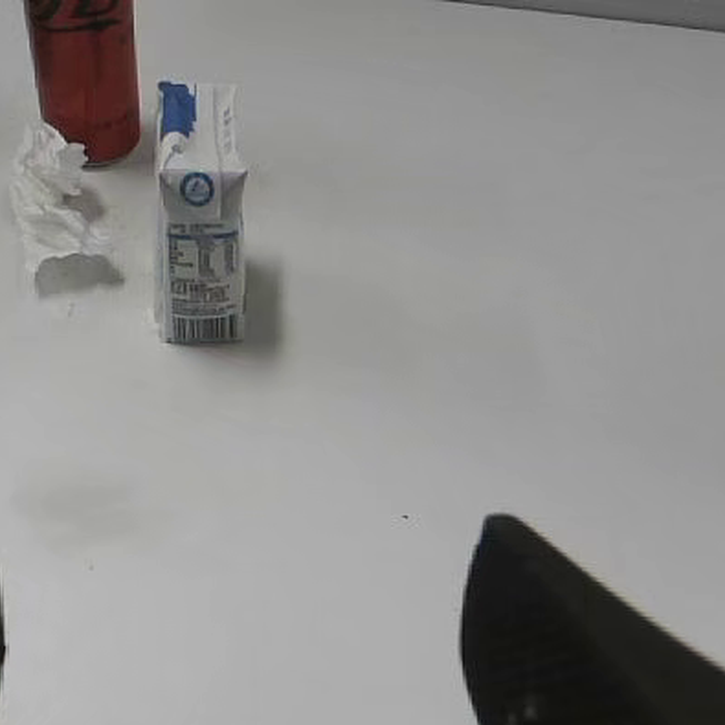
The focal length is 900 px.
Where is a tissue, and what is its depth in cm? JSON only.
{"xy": [46, 169], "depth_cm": 47.2}
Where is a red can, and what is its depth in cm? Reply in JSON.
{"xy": [83, 37], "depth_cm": 46.6}
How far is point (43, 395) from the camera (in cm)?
42.0
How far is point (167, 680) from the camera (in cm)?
34.1
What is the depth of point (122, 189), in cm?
50.9
